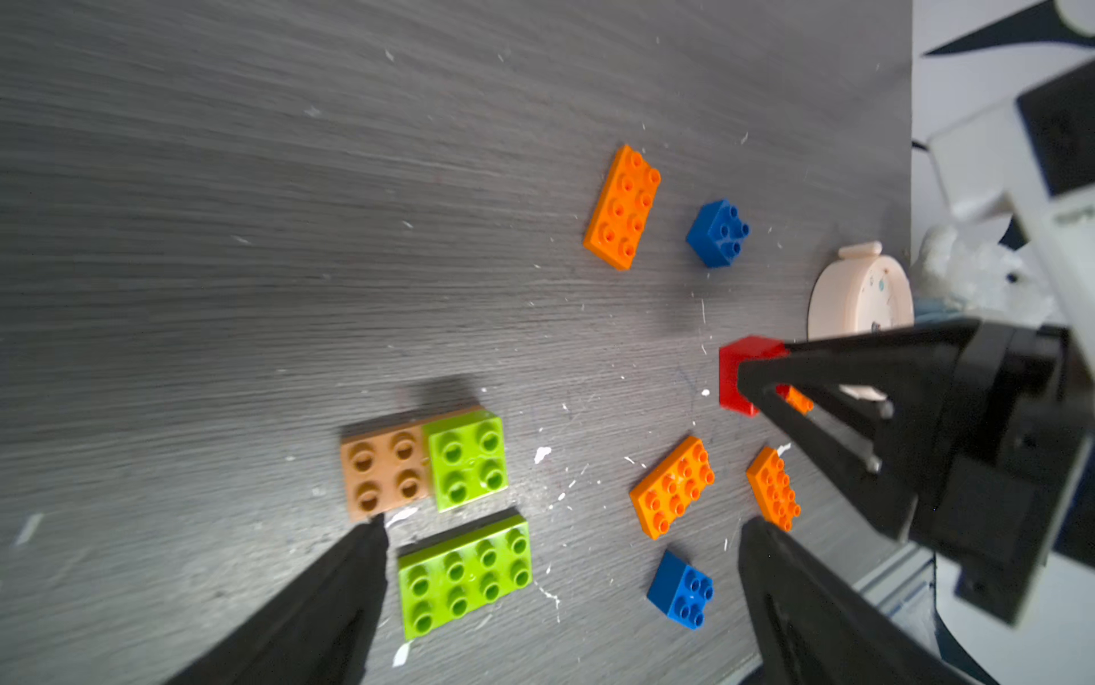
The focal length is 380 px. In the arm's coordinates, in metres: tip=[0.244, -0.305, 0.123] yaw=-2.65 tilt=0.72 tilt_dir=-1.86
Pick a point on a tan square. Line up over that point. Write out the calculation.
Tan square: at (386, 470)
Where the gripper would land: (459, 463)
Offset right in the image ≈ -0.026 m
Offset up in the image ≈ -0.004 m
Image right, in the arm's axes = (cos(yaw), sin(yaw)) = (cos(-2.65), sin(-2.65)) = (-0.882, -0.472)
Image up, in the arm's axes = (-sin(yaw), cos(yaw)) = (0.472, -0.882)
Move = offset right * image right + offset up * image up = -0.026 * (-0.882, -0.472) + (-0.004) * (0.472, -0.882) = (0.021, 0.016) m
New position = tip + move = (0.244, -0.305) + (0.021, 0.016) = (0.265, -0.289) m
Distance to move = sqrt(0.021^2 + 0.016^2) = 0.026 m
Lined up before moving (within 0.02 m)? 0.026 >= 0.02, so no
